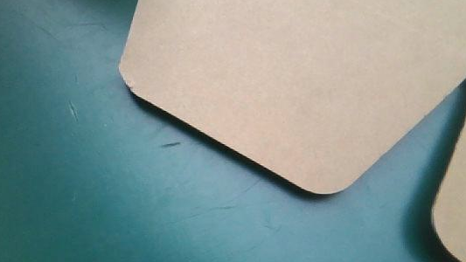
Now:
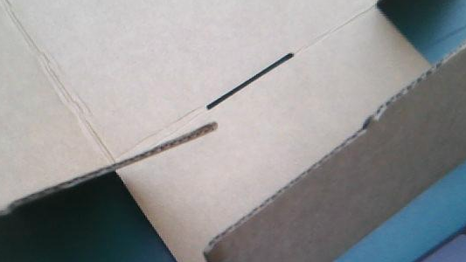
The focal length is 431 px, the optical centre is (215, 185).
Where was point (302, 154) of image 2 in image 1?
[349, 150]
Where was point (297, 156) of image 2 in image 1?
[343, 153]
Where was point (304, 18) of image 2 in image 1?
out of view
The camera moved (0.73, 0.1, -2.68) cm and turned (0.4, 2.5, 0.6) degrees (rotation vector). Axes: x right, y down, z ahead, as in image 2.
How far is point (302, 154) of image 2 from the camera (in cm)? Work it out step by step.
Same point in image 1: (349, 150)
Lens distortion: small
Corrected for the turn = (349, 150) rotated by (-0.4, -2.5, -0.6) degrees = (328, 152)
Disparity in x = 328 − 302 = 26 px
Pixels from centre = 328 − 215 = 113 px
Depth = (focal length × move right − pixels from centre × move ahead) ÷ disparity = (431 × 0.73 − 113 × (-2.68)) ÷ 26 = (314.63 − (-302.84)) ÷ 26 = 617.47 ÷ 26 = 23.7 cm
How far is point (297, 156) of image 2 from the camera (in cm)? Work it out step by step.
Same point in image 1: (343, 153)
Lens distortion: small
Corrected for the turn = (343, 153) rotated by (-0.4, -2.5, -0.6) degrees = (322, 155)
Disparity in x = 322 − 297 = 25 px
Pixels from centre = 322 − 215 = 107 px
Depth = (focal length × move right − pixels from centre × move ahead) ÷ disparity = (431 × 0.73 − 107 × (-2.68)) ÷ 25 = (314.63 − (-286.76)) ÷ 25 = 601.39 ÷ 25 = 24.1 cm
